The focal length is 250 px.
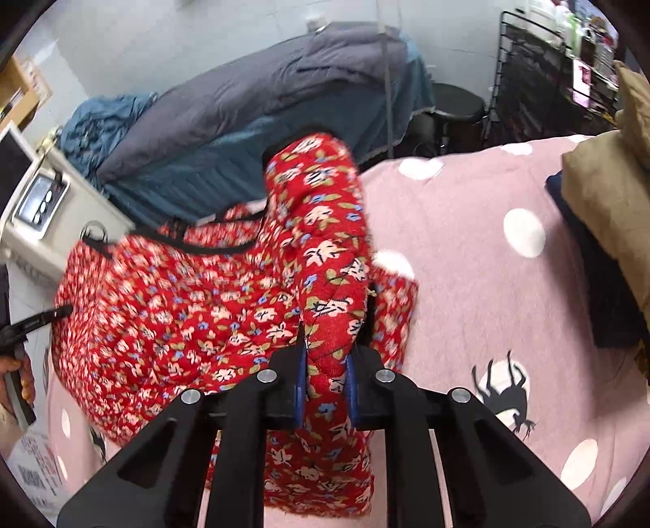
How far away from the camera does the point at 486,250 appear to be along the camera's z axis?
0.27m

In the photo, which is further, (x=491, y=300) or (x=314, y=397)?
(x=491, y=300)

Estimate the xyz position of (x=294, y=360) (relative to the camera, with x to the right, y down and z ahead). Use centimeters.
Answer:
(-1.1, 3.5, 9.5)

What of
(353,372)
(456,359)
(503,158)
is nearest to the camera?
(353,372)

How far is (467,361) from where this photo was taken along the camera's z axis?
0.738ft

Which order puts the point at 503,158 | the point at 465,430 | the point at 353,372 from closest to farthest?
1. the point at 465,430
2. the point at 353,372
3. the point at 503,158

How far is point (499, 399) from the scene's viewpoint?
0.637 feet

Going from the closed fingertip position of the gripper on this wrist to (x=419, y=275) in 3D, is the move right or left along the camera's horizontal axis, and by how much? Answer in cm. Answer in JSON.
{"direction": "right", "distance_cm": 11.4}

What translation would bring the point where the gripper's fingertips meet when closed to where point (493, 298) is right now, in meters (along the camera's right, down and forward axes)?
(0.200, -0.006, 0.114)

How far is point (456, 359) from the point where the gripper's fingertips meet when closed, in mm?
184

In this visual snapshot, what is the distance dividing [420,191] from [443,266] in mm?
124

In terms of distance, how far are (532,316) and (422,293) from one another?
149 millimetres

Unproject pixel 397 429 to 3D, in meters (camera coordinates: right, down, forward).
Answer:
(0.021, 0.044, 0.058)

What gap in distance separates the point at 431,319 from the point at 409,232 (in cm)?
11.7

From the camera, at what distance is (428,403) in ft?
0.23

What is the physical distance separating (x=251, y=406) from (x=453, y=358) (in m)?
0.24

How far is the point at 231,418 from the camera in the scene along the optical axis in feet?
0.20

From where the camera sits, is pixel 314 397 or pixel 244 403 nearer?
pixel 244 403

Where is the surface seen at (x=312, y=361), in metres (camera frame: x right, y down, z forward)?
(-0.004, 0.038, 0.103)

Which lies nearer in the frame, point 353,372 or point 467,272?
point 353,372

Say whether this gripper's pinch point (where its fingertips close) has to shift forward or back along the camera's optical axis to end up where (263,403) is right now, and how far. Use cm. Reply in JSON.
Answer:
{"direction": "back", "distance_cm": 5.8}

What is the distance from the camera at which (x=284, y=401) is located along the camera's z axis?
74 millimetres

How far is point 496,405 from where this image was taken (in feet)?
0.63

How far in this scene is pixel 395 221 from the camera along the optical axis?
32.2 cm

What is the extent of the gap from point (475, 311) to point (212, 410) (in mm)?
275

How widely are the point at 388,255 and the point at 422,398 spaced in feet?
0.82

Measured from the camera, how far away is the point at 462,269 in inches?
10.60
